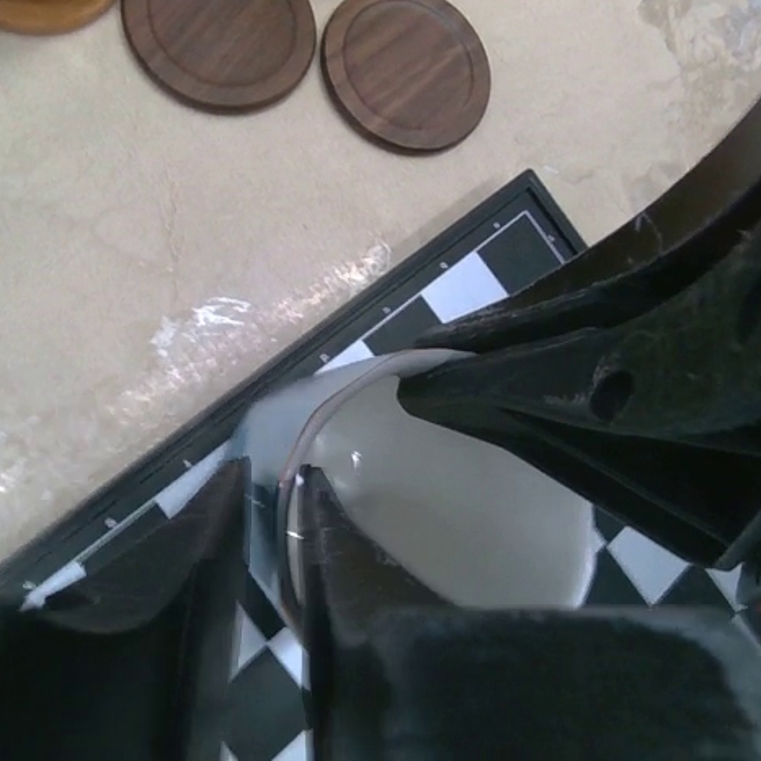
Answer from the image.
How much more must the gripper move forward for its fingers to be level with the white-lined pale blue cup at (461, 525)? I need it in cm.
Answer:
0.7
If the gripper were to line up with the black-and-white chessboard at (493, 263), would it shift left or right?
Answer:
right
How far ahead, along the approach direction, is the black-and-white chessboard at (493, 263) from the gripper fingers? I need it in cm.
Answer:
15.2
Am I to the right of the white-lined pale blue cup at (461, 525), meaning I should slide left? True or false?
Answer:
False.
